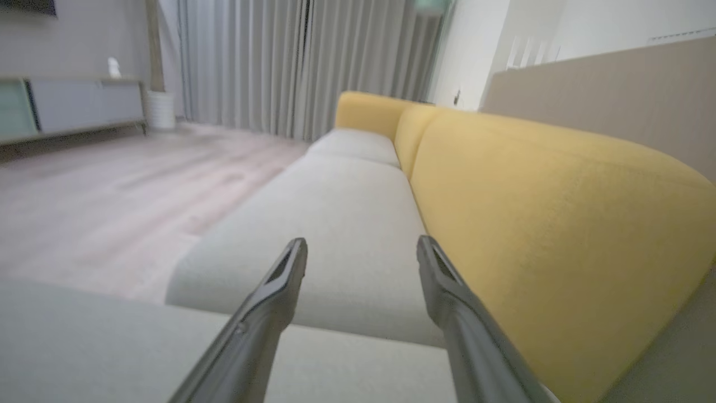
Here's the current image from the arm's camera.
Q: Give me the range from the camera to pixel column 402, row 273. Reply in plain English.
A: About 0.58 metres from the camera.
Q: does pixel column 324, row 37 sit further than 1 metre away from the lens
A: Yes.
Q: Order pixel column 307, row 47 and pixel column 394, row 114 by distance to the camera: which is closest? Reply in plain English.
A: The closer one is pixel column 394, row 114.
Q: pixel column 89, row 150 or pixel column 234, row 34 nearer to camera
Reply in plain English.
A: The nearer one is pixel column 89, row 150.
